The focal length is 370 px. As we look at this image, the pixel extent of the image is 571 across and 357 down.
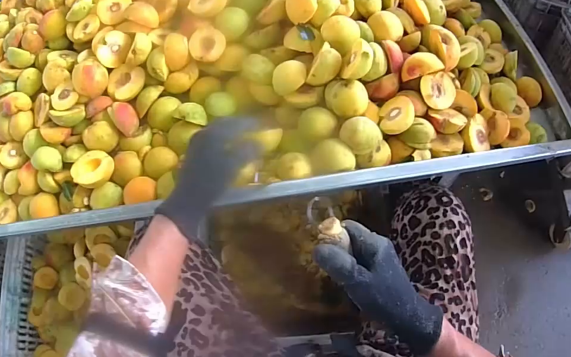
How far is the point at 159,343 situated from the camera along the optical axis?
41.1 cm

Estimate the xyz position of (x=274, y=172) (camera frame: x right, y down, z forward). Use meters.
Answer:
(-0.016, -0.009, 0.520)

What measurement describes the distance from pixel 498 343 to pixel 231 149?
0.865 metres

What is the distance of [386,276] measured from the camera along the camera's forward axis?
325 millimetres

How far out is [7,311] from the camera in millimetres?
588

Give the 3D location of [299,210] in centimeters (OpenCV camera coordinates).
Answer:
(3.0, 6.5, 74.6)

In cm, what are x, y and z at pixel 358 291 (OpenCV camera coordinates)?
(7.0, 10.5, 32.7)

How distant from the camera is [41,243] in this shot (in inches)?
29.87

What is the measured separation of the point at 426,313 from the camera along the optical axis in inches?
12.36

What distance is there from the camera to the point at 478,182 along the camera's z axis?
980 mm

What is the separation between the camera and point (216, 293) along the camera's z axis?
0.483m

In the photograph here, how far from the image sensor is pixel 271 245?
2.423 feet

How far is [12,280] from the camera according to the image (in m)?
0.630

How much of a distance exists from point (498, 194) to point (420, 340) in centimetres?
84.0
